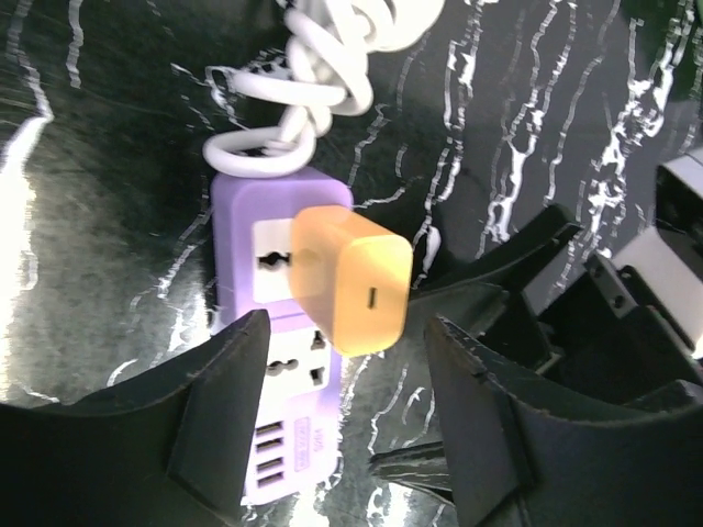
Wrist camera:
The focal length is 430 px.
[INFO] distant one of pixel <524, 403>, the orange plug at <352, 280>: the orange plug at <352, 280>
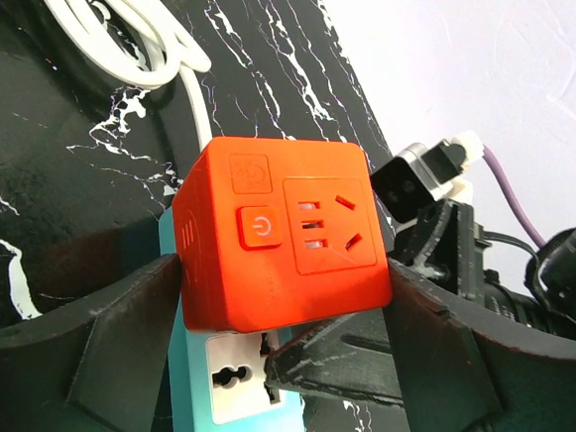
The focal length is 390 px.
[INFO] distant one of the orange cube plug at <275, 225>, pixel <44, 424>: the orange cube plug at <275, 225>
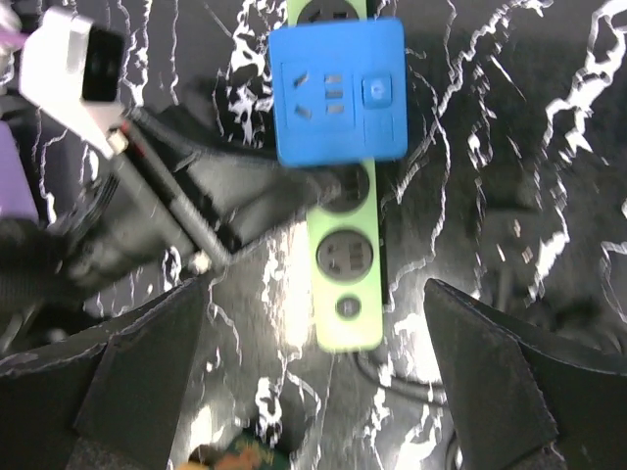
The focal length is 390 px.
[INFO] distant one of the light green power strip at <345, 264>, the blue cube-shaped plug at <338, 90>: the light green power strip
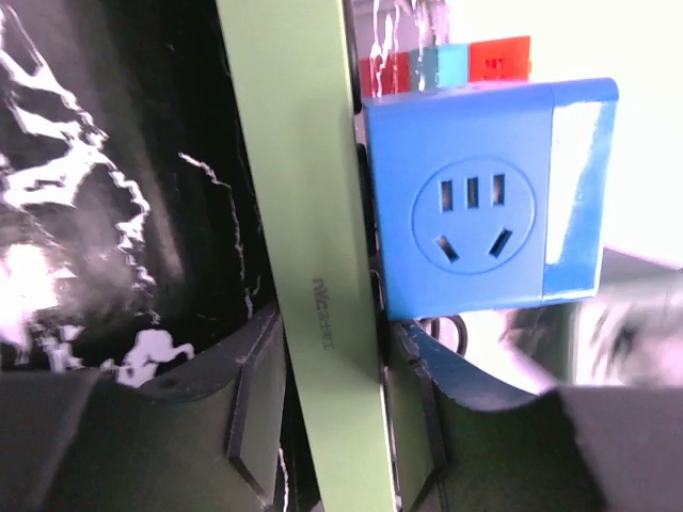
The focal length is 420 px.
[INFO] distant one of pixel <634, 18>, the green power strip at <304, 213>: pixel <634, 18>
